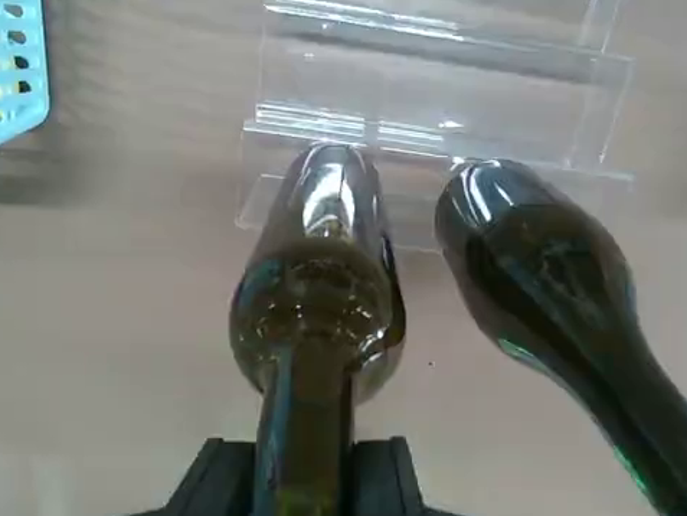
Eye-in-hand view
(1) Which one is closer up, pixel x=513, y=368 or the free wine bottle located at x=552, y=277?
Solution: free wine bottle located at x=552, y=277
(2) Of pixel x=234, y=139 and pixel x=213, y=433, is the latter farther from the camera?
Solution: yes
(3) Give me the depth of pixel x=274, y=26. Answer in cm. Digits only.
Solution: 51.0
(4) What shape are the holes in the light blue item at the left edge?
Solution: Rounded ovals
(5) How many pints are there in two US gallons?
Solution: 16 pints
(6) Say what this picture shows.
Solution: A black gripper is at the neck of a dark glass bottle, with a second bottle beside it and a clear plastic stand in front.
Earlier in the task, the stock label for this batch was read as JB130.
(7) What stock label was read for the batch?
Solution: The stock label was read as JB130.
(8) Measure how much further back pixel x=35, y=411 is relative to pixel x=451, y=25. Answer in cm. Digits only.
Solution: 15.0
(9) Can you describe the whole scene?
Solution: Two dark glass bottles are on a pale surface, one between the black gripper jaws and the other lying to its right. A clear plastic stand is just beyond them. Part of a light blue basket with holes shows in the top left corner.
